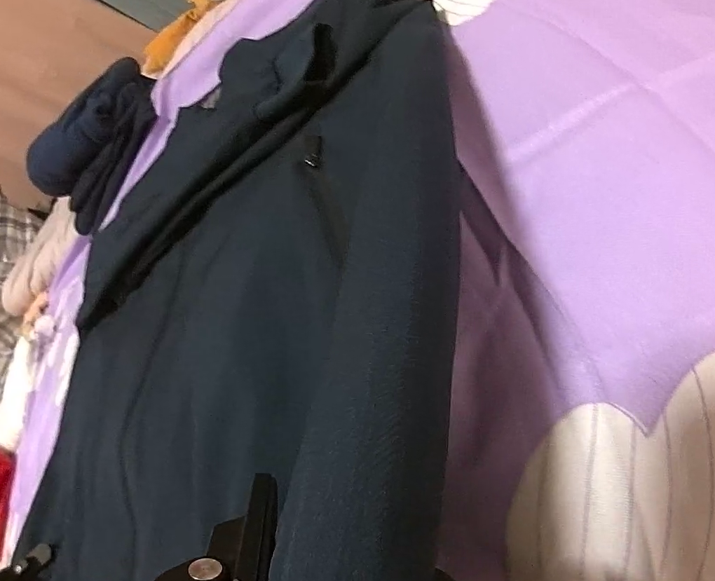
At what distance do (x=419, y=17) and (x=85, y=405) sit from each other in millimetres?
425

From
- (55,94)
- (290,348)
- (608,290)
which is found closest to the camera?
(608,290)

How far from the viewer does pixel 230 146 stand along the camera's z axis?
303mm

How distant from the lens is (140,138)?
670 millimetres

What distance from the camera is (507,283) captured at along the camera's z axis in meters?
0.14

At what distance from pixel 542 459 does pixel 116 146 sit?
0.81 m

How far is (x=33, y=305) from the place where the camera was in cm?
91.4

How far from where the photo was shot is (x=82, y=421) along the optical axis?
1.064 feet

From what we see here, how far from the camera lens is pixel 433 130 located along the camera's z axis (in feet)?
0.53

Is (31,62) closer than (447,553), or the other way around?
(447,553)

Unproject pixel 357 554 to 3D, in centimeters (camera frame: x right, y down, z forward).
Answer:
(0.1, 4.4, 6.4)

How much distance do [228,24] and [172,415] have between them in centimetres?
64.8

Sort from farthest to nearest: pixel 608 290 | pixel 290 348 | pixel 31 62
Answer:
pixel 31 62
pixel 290 348
pixel 608 290

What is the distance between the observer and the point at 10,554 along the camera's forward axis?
45.1 centimetres

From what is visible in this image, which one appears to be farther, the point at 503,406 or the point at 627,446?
the point at 503,406

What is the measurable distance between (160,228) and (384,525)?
353mm

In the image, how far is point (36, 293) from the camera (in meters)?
0.92

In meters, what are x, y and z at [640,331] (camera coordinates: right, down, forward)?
(0.079, 0.007, 0.101)

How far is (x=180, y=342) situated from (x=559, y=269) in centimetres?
21.2

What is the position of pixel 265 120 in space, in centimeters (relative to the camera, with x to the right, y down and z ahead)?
(-6.1, -12.3, 28.7)

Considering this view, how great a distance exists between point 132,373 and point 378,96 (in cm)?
25.5

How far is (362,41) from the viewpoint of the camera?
261 mm
